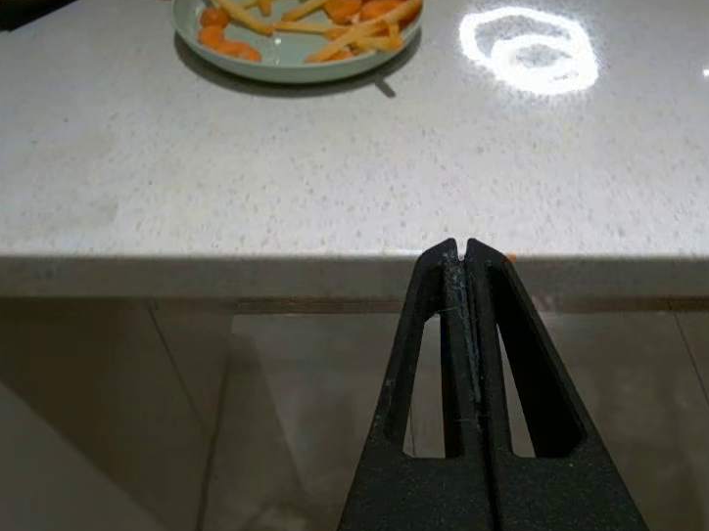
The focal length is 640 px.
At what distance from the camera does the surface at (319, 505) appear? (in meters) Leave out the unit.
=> 1.126
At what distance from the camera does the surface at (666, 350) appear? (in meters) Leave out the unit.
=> 1.332
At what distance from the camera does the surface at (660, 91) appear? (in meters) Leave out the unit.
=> 0.467
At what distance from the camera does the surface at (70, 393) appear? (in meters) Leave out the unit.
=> 0.613
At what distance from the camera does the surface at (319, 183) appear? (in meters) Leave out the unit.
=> 0.395
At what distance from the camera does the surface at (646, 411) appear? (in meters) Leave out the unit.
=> 1.235
